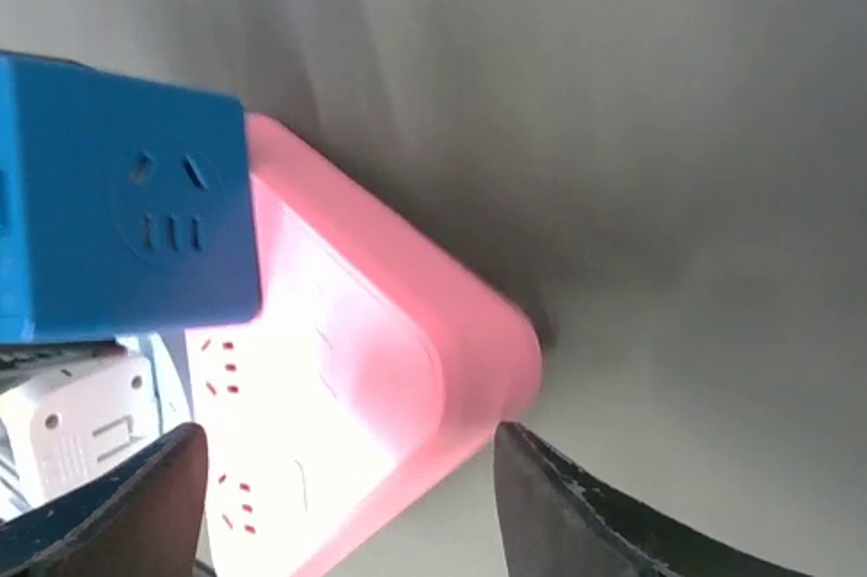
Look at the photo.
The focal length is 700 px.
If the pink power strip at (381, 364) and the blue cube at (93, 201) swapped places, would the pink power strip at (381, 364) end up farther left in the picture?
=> yes
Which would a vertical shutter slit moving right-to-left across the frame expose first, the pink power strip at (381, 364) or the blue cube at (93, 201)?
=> the pink power strip
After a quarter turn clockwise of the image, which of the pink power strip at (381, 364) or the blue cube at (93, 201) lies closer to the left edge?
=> the pink power strip
